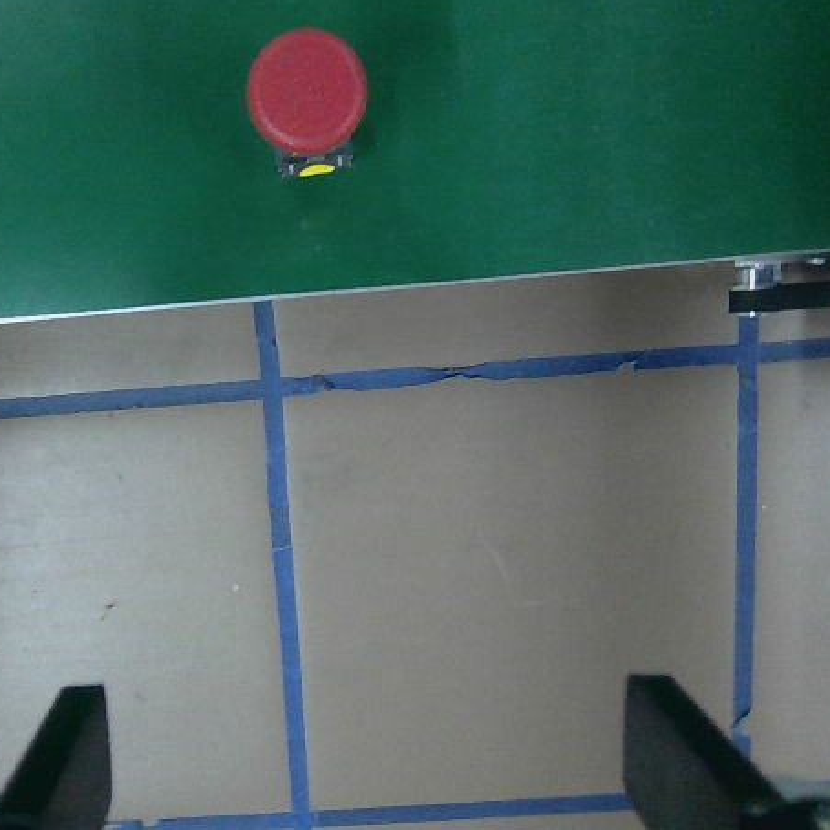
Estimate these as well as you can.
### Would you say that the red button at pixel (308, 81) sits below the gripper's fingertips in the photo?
no

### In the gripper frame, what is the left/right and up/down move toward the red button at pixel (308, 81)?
left: 0.3in; up: 5.9in

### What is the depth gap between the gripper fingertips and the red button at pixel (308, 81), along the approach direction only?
6.0in

